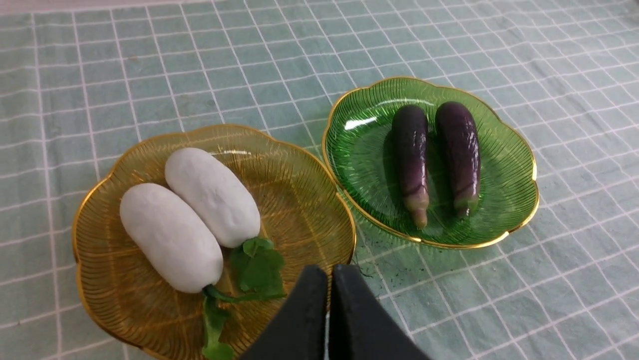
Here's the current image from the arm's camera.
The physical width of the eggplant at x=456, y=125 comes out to 3.8 centimeters.
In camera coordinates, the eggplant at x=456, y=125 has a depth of 54.3 centimeters.
